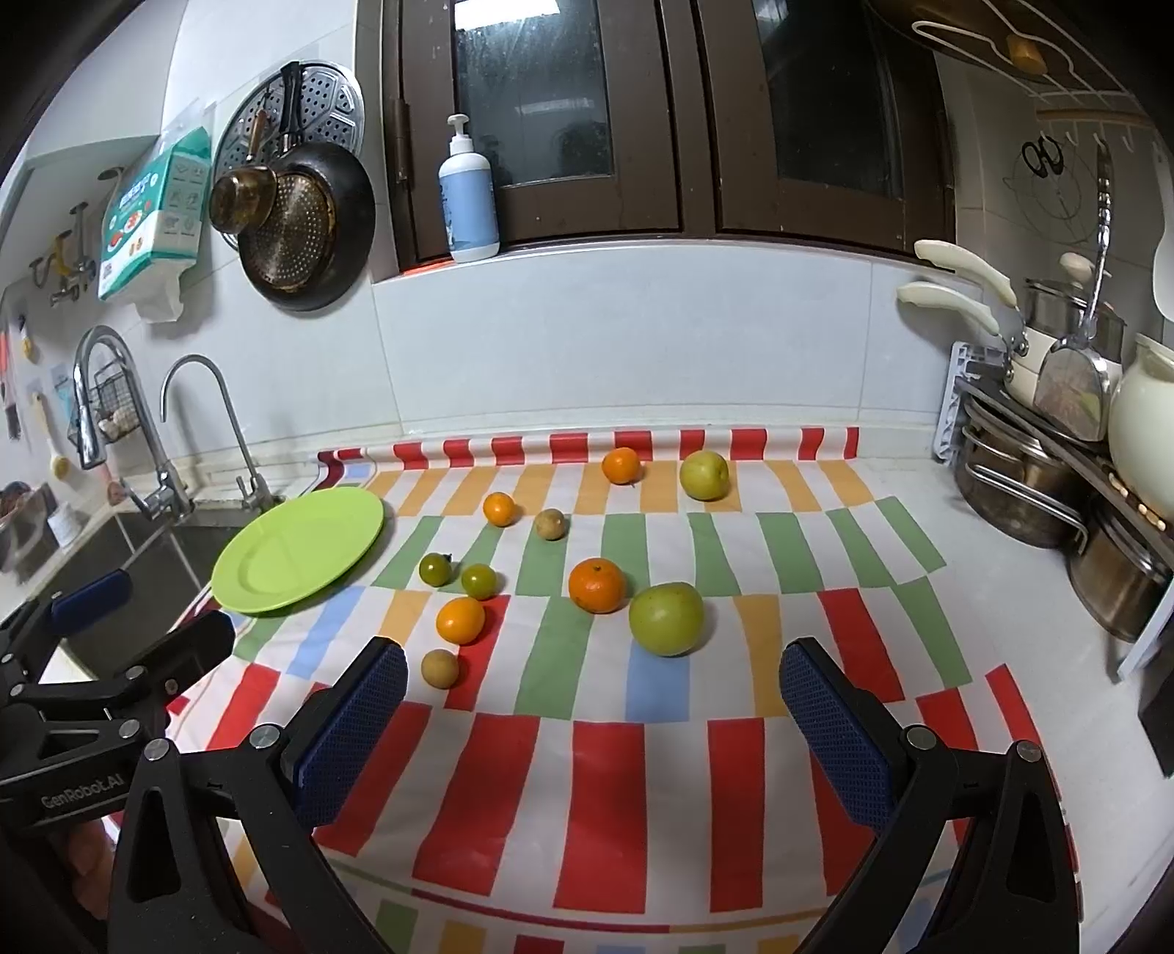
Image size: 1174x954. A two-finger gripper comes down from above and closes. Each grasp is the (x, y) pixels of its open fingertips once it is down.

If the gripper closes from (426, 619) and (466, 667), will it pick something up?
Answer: No

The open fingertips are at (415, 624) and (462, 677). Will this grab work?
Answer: No

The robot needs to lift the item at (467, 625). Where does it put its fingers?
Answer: [[412, 643], [515, 617]]

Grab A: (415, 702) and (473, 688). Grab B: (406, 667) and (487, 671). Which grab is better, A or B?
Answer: B

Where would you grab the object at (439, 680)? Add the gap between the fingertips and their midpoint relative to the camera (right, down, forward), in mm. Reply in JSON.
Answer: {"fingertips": [[413, 688], [473, 660]], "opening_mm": 47, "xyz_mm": [-101, 114, 279]}

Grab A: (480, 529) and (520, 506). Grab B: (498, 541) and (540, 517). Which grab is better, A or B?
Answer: A

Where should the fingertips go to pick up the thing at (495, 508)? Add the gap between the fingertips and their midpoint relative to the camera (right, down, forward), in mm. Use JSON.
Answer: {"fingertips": [[475, 521], [525, 512]], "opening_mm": 50, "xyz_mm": [-91, 12, 437]}

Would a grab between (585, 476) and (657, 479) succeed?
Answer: Yes

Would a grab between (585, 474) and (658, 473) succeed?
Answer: Yes

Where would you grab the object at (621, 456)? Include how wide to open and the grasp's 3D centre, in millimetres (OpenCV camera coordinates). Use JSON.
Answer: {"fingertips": [[592, 484], [650, 469]], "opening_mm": 68, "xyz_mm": [31, -31, 483]}

